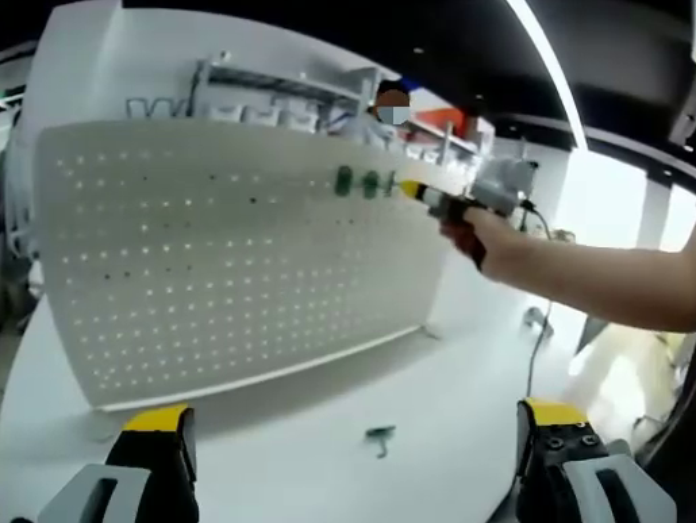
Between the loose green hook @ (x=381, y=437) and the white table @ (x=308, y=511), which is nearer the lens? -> the white table
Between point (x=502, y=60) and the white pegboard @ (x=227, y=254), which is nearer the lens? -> the white pegboard @ (x=227, y=254)
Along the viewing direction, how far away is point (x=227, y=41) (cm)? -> 195.2 centimetres
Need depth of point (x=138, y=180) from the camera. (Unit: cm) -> 23.0 centimetres
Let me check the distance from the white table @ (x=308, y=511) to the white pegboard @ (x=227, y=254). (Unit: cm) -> 31.7 centimetres
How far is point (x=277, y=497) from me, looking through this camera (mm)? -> 235 millimetres
